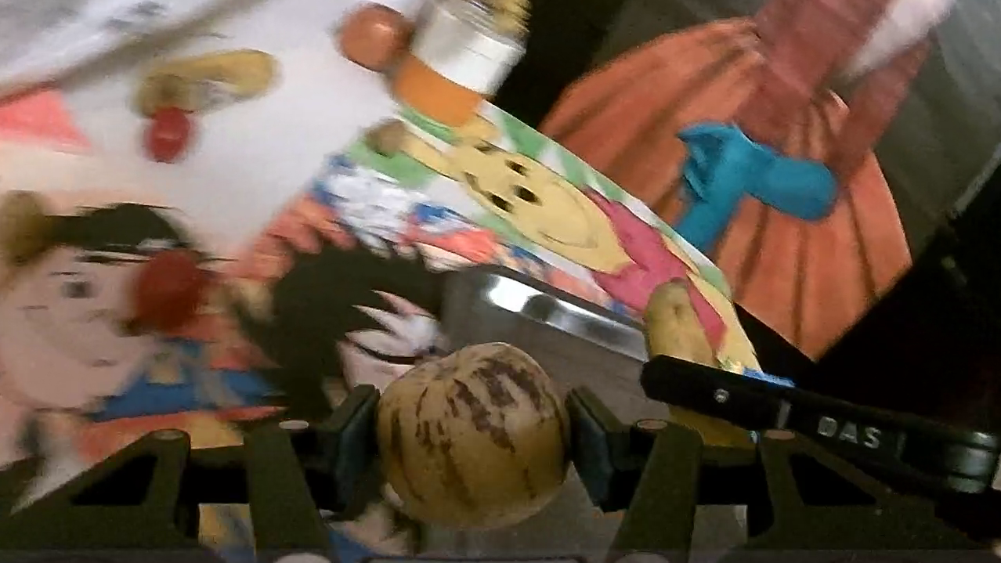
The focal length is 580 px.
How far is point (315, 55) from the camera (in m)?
0.479
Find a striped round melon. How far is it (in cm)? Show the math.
Location: (473, 428)
Edges: (380, 455), (568, 421)
Apparent span = sqrt((568 - 380)^2 + (455 - 421)^2) = 191 px
Physical span: about 4.3 cm
Depth = focal length * physical span / apparent span = 580 * 4.3 / 191 = 13.1 cm
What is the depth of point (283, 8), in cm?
42.0
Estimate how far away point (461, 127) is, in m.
0.514
